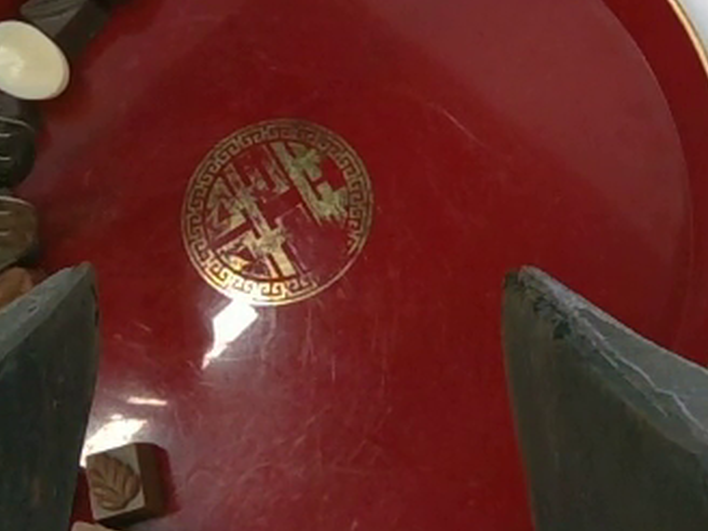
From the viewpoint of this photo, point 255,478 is 30.4 centimeters away.
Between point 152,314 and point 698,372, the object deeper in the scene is point 152,314.
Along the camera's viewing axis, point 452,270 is 31.3 centimeters out.
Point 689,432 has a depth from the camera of 8.5 centimeters.
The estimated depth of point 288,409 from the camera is 30.9 centimeters.
